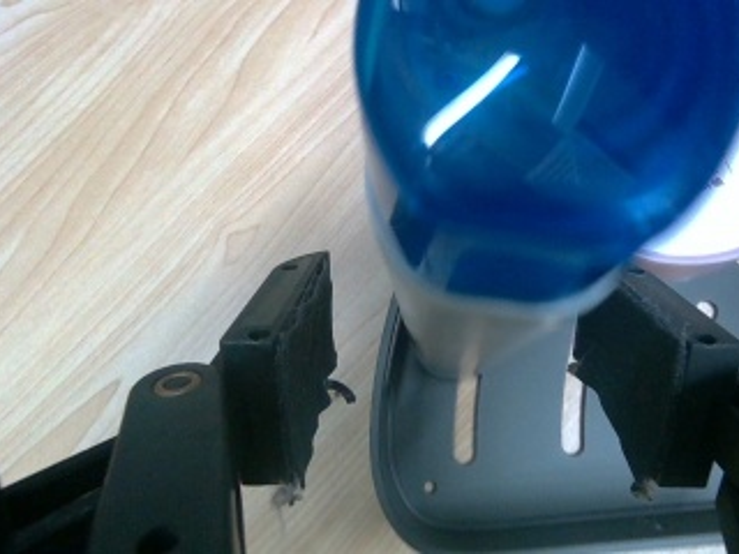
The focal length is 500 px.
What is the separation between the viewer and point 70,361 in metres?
0.217

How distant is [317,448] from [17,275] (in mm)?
152

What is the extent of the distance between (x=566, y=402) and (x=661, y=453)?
116 millimetres

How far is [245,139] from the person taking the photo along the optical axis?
23.1 centimetres

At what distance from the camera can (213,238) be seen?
8.73 inches

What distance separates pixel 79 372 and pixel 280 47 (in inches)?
6.65

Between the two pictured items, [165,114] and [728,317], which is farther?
[165,114]

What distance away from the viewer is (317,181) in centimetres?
22.2

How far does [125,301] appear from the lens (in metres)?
0.220

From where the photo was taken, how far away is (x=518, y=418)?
0.186 metres

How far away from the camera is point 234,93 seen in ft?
0.782

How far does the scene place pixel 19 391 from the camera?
0.710 ft

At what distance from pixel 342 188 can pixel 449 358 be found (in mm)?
89

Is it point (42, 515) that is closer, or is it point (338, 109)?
point (42, 515)

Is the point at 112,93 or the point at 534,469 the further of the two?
the point at 112,93

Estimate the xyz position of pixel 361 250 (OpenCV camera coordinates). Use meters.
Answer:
(-0.003, -0.011, 0.211)

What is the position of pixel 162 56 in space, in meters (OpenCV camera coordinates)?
(-0.098, -0.106, 0.248)
